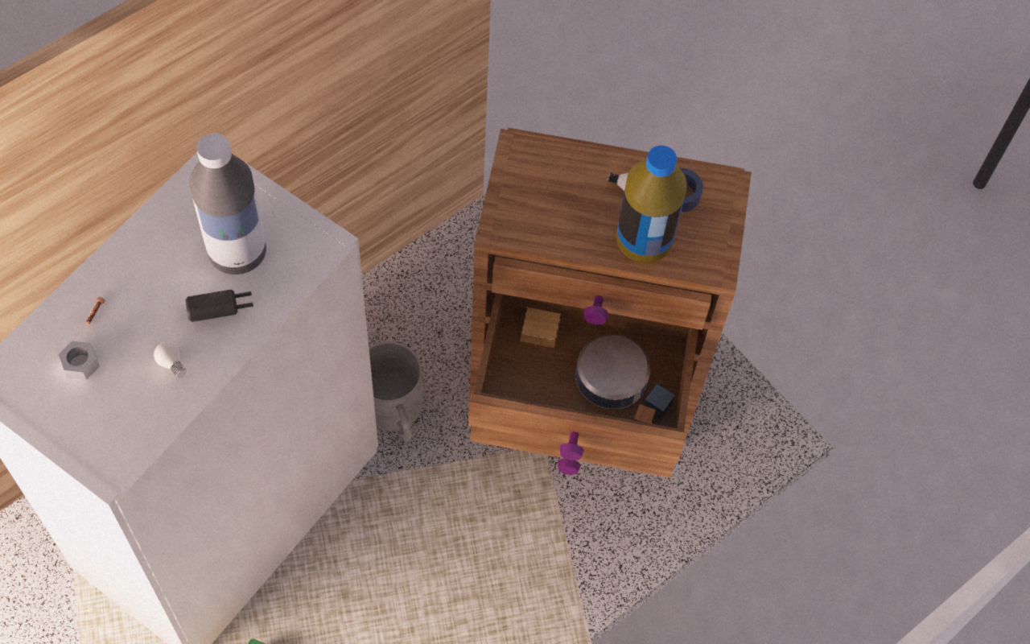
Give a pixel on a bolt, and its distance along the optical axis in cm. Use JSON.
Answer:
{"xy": [95, 309], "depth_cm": 151.8}

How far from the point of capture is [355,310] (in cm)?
167.4

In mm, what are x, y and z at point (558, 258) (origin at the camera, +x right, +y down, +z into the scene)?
(48, -70, 1696)

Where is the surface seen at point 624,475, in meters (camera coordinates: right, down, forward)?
(0.146, 0.203, 2.037)

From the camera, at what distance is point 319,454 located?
6.063ft

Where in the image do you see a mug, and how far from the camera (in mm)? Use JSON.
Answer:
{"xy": [396, 386], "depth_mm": 2081}

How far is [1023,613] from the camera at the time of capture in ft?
9.206

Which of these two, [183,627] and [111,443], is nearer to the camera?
[111,443]

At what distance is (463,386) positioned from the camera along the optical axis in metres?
2.089

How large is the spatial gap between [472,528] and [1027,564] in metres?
1.334

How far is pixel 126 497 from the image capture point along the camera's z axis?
4.737 feet

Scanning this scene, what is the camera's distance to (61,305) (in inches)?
60.07

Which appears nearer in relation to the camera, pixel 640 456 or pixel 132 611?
pixel 640 456

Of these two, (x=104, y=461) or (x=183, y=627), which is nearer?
(x=104, y=461)

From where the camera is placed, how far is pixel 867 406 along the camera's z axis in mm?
2992

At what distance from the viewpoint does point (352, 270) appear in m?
1.603

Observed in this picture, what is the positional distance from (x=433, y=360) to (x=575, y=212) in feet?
1.498

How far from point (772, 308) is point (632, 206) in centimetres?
152.3

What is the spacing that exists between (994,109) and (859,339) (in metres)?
0.672
